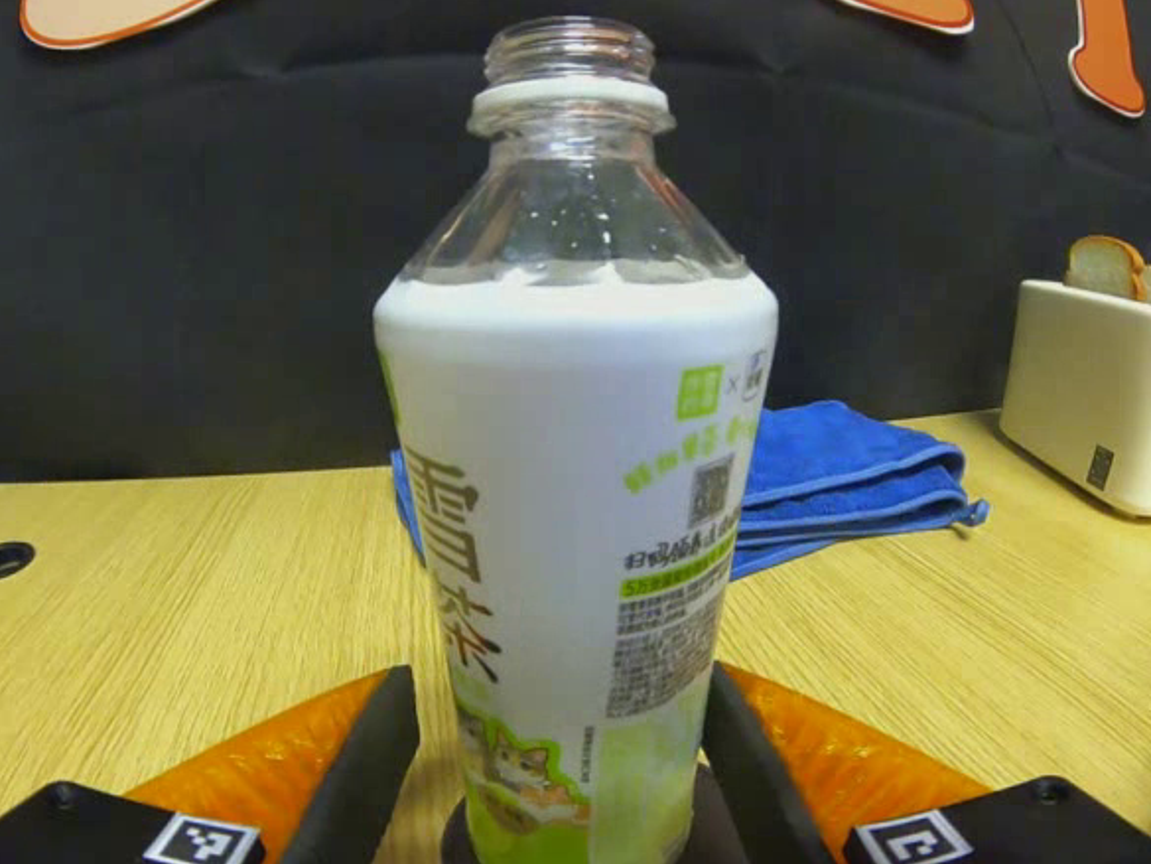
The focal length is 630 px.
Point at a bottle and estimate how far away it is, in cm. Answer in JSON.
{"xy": [574, 314], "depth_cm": 6.9}
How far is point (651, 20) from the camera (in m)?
0.329
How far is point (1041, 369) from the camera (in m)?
0.368
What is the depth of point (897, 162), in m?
0.369
